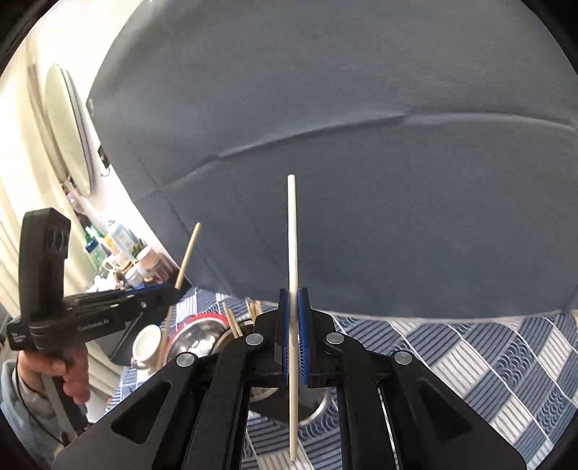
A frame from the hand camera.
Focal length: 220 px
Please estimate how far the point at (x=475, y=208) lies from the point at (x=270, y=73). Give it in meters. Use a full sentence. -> The point at (x=475, y=208) and the point at (x=270, y=73) sit about 0.236m from each other.
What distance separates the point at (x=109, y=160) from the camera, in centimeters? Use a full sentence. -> In camera coordinates, the point at (x=109, y=160) has a depth of 39.3cm.
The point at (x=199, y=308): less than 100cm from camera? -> Yep.
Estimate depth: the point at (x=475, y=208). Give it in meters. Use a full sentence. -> The point at (x=475, y=208) lies at roughly 0.161m from the camera.
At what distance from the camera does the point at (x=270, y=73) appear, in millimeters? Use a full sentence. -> The range from the camera to the point at (x=270, y=73) is 164mm.
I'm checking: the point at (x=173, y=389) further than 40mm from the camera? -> Yep.
